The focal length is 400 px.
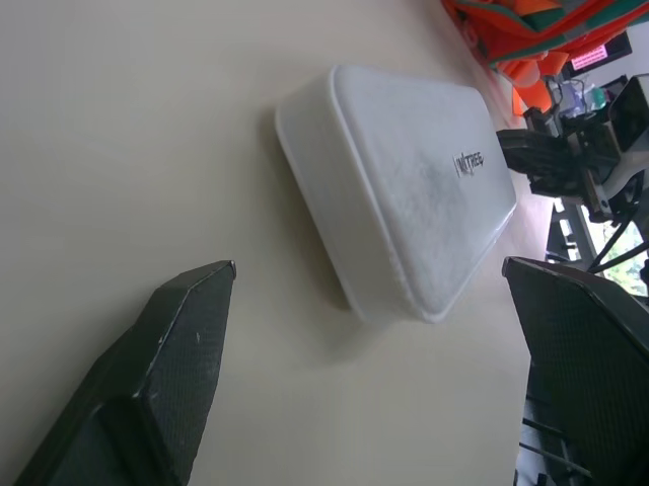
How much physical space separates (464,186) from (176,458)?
14.1 centimetres

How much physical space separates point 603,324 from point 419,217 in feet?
0.20

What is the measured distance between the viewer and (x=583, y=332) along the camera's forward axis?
7.2 cm

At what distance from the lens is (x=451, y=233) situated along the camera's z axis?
0.444 ft

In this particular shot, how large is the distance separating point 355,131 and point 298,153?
0.02 meters

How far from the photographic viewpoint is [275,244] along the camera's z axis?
12.7 centimetres

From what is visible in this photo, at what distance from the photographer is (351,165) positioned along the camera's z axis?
4.30 inches

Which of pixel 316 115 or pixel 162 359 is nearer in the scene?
pixel 162 359

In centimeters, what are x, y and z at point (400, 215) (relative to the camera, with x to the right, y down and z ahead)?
(2.2, -0.8, 11.5)

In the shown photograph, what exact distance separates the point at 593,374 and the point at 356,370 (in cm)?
8.4

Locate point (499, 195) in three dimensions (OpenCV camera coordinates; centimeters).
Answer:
(9.0, -2.5, 20.4)

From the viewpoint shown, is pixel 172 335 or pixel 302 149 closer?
pixel 172 335

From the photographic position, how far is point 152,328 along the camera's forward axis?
0.216 feet

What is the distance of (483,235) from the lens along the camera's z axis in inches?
6.50

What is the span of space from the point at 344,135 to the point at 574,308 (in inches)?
2.68

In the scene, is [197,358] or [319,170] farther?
[319,170]

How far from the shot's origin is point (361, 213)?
11.3 centimetres

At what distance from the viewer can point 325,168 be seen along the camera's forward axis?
113 mm

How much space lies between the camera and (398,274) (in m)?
0.12

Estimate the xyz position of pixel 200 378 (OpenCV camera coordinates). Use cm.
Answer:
(-2.3, 2.5, 7.5)
